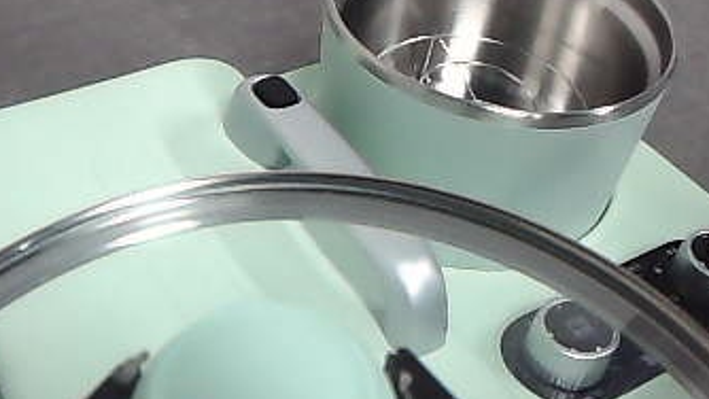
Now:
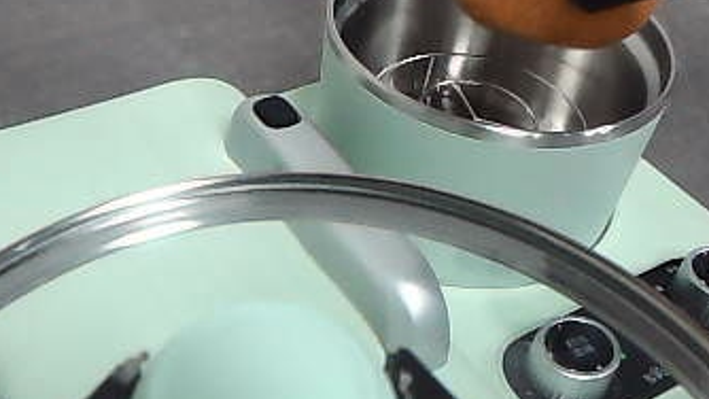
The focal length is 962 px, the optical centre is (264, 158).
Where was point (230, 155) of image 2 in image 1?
[230, 137]
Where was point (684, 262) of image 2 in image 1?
[683, 244]
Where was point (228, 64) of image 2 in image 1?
[227, 45]
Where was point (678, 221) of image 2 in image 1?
[677, 204]
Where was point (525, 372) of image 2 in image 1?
[523, 353]
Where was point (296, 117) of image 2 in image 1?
[295, 98]
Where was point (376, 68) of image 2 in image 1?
[377, 49]
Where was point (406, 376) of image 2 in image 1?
on the gripper
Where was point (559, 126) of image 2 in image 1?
[558, 107]
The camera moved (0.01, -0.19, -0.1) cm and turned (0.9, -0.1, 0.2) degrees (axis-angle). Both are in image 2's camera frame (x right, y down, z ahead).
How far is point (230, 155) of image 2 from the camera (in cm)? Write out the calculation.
Same point in image 1: (230, 137)
Lens distortion: small
Corrected for the turn = (230, 137) rotated by (-0.9, 0.1, -0.2) degrees = (232, 152)
Disparity in y = 152 - 155 = -3 px, too small to triangulate
Estimated depth ≈ 44.4 cm
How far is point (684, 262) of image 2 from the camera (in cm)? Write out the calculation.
Same point in image 1: (683, 244)
Lens distortion: small
Corrected for the turn = (683, 244) rotated by (-0.9, 0.1, -0.2) degrees = (686, 258)
Disparity in y = 258 - 262 = -4 px, too small to triangulate
Estimated depth ≈ 43.1 cm
